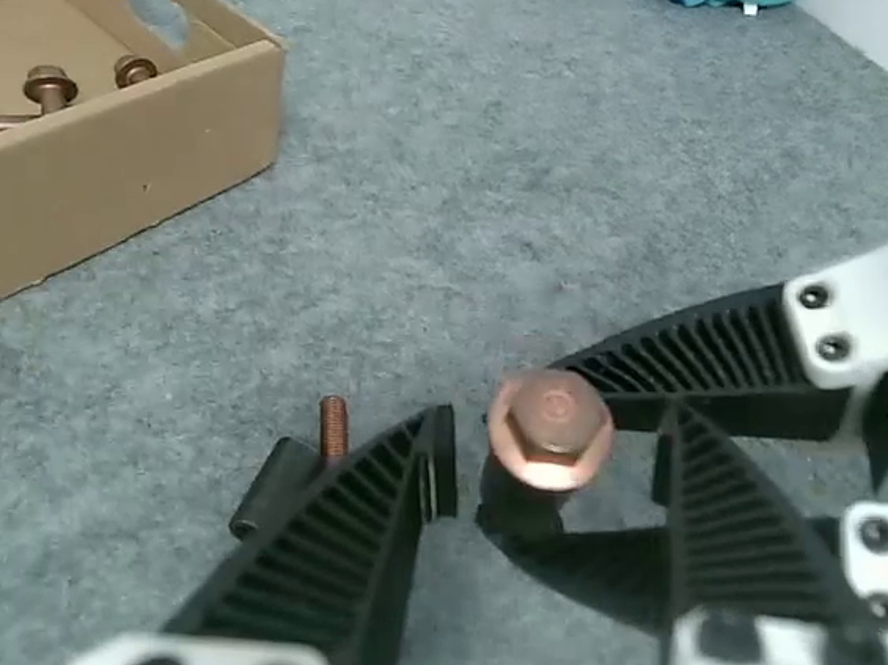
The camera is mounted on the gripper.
To be placed on the copper-coloured hex-head bolt at pixel (x=550, y=418), does the copper bolt at pixel (x=134, y=69) have to go down or up in the frame? down
Answer right or left: where is the copper bolt at pixel (x=134, y=69) relative to the copper-coloured hex-head bolt at pixel (x=550, y=418) in the photo? left
For grasp planning: is the width of the copper-coloured hex-head bolt at pixel (x=550, y=418) more than 0.037 m? (Y/N) N
Tell me whether the copper bolt at pixel (x=134, y=69) has to head closer to the camera or farther from the camera to reach the copper-coloured hex-head bolt at pixel (x=550, y=418). closer
